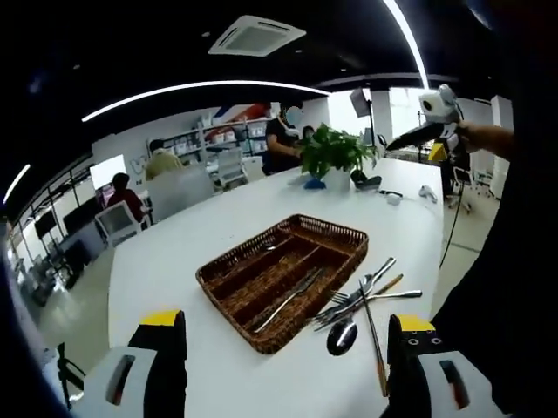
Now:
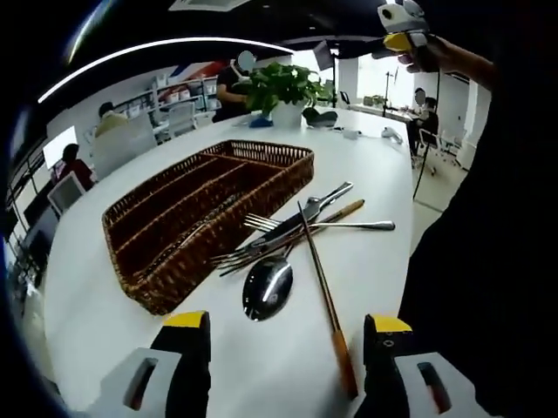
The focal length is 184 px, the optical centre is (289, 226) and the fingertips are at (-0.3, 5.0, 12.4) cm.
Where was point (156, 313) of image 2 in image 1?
[265, 353]
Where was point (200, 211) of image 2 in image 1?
[288, 282]
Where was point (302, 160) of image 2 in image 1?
[360, 246]
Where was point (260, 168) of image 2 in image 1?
[331, 252]
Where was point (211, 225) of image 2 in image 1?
[310, 302]
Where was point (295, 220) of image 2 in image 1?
[357, 294]
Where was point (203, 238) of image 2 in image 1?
[305, 309]
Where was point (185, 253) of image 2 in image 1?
[295, 319]
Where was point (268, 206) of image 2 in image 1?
[339, 283]
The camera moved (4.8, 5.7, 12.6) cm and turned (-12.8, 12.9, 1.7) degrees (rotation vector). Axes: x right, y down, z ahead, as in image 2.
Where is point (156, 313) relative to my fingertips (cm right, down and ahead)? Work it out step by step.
Match in image 1: (265, 353)
Lens distortion: too large to triangulate
Depth ≈ 13.6 cm
Right of the camera ≈ -13.6 cm
Down from the camera ≈ 8.9 cm
Offset = (right, down, depth) - fingertips = (-13.6, 8.9, 13.6) - (-0.3, 5.0, 12.4) = (-13.3, 3.9, 1.2) cm
Between the fingers? no
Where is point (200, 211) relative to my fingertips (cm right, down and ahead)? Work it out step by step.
Match in image 1: (288, 282)
Lens distortion: too large to triangulate
Depth ≈ 24.3 cm
Right of the camera ≈ -12.9 cm
Down from the camera ≈ -2.3 cm
Offset = (right, down, depth) - fingertips = (-12.9, -2.3, 24.3) - (-0.3, 5.0, 12.4) = (-12.6, -7.3, 11.9) cm
Between the fingers? no
